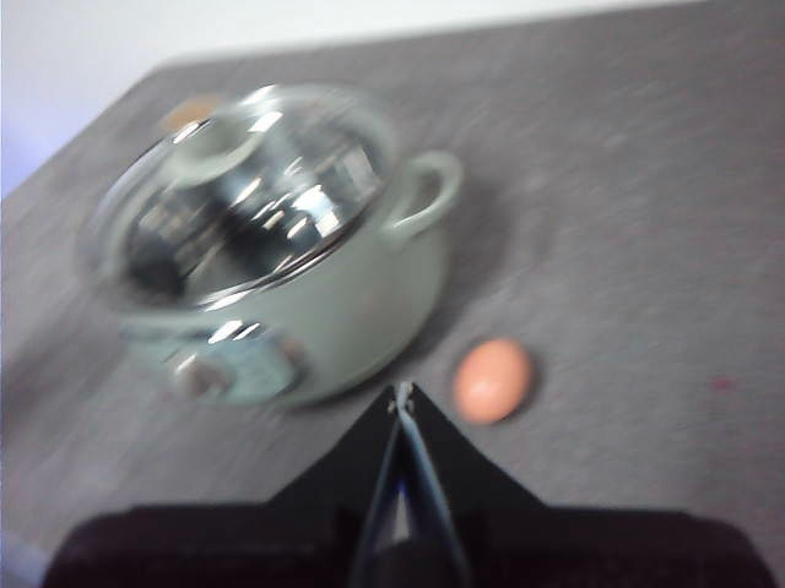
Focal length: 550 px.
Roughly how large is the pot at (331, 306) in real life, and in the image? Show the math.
True size ~ 23.5 cm
Edges: (177, 390), (369, 101)
Size in the image = sqrt((369 - 177)**2 + (390 - 101)**2) = 347 px
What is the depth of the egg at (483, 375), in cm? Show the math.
True size ~ 4.8 cm
Edges: (462, 359), (522, 404)
Size in the image = sqrt((522 - 462)**2 + (404 - 359)**2) = 75 px
Depth = focal length * true size / size in the image = 550 * 4.8 / 75 = 35.2 cm
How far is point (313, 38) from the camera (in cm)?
89.0
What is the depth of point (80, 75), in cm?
111.9
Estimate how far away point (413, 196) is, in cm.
35.9
